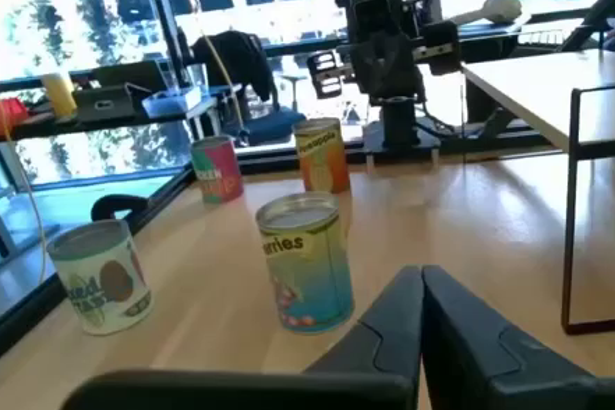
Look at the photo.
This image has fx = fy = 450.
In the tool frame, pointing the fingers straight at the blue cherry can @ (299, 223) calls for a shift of 2.7 in to the left and 2.8 in down.
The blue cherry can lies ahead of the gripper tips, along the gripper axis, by 8.6 in.
